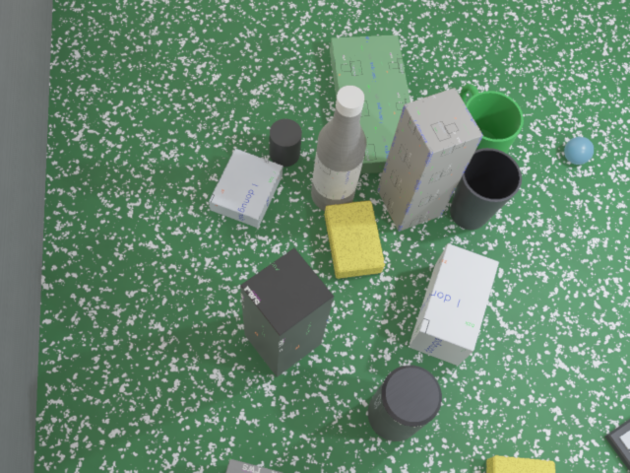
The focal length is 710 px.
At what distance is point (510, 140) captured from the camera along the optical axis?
94.6cm

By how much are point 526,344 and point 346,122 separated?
1.240 feet

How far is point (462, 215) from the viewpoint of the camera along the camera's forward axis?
3.127ft

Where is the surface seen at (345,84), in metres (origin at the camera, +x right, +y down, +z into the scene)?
(0.043, -0.220, 1.033)

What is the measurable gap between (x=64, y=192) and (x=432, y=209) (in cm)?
49.8

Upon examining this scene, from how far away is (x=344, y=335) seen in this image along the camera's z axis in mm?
914

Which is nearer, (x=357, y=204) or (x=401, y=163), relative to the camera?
(x=401, y=163)

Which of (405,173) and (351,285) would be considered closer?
(405,173)

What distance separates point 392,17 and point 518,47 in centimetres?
20.3

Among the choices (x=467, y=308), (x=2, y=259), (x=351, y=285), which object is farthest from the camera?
(x=351, y=285)

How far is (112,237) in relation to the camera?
94.7 cm

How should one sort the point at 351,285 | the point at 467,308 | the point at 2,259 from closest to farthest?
1. the point at 2,259
2. the point at 467,308
3. the point at 351,285

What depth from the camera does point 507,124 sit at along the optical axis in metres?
1.003

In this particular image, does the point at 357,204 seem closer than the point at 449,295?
No

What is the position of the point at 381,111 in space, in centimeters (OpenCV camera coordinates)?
(9.5, -17.8, 101.8)

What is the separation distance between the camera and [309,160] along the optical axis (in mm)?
1014

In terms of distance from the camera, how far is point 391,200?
37.84 inches

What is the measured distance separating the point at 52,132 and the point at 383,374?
0.567 meters

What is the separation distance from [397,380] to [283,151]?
1.183 ft

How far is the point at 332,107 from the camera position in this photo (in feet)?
3.453

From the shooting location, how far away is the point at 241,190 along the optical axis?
3.139 ft

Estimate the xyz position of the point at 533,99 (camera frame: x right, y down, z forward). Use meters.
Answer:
(0.331, -0.208, 1.082)

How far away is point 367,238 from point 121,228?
1.077 feet
